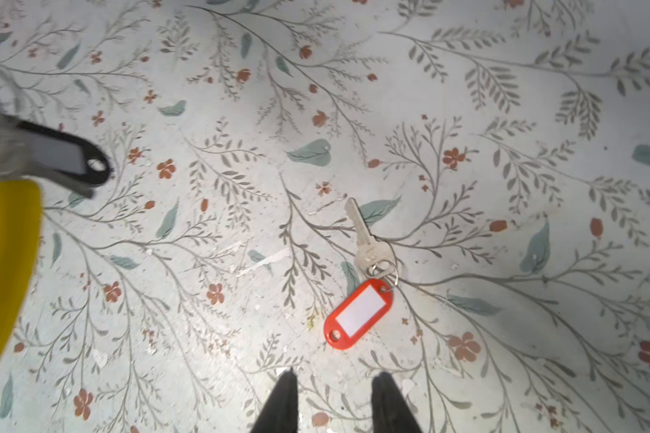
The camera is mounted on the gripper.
open gripper how much for the red tag?
Answer:
2.1 cm
how long is the red tag
Answer:
5.1 cm
